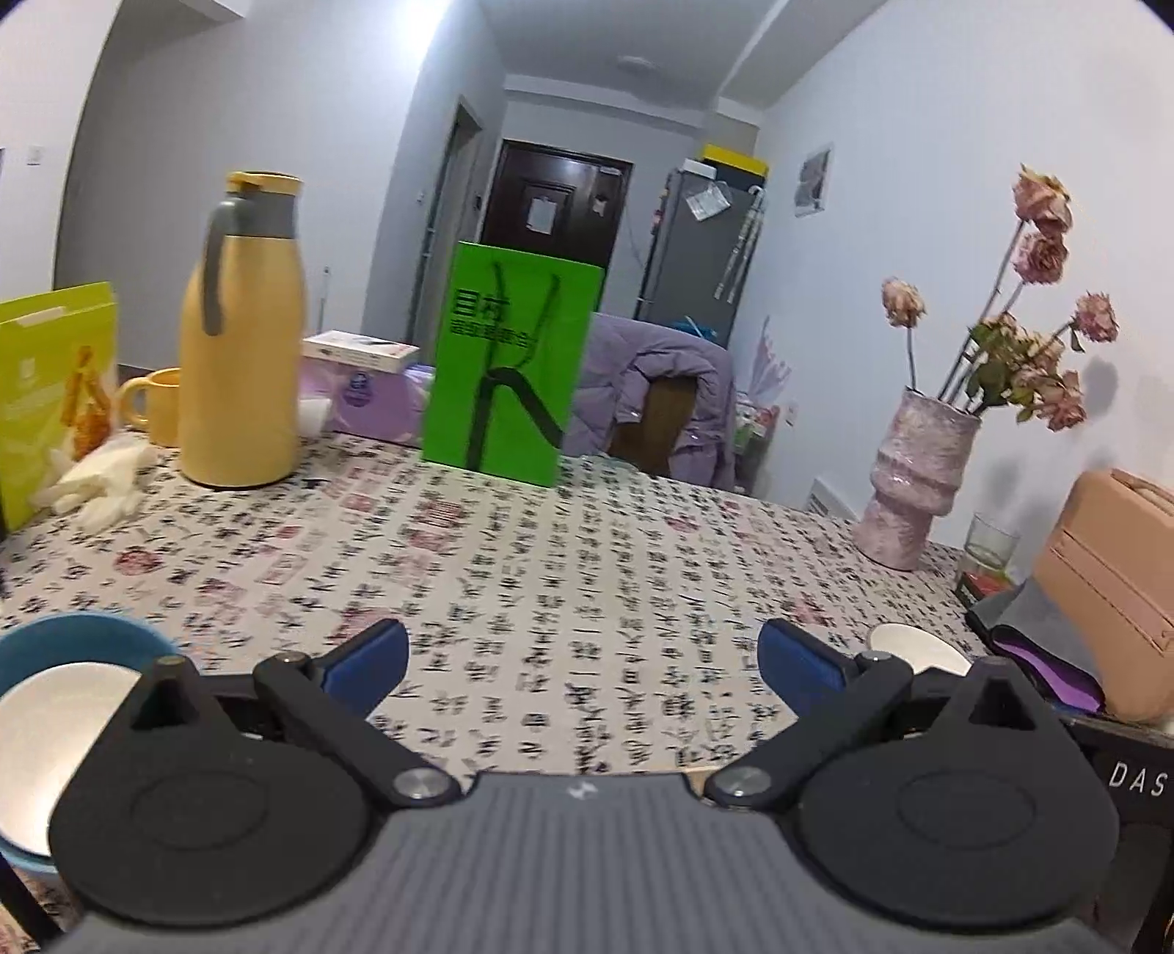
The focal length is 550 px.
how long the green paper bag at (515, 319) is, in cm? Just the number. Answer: 27.2
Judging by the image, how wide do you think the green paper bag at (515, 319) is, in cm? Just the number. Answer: 17.5
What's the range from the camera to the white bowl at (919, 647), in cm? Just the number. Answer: 40.5
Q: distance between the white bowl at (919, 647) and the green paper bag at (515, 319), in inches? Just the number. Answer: 21.6
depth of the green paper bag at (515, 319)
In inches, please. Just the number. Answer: 24.4
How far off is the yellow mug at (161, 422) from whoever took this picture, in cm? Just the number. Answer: 51.4
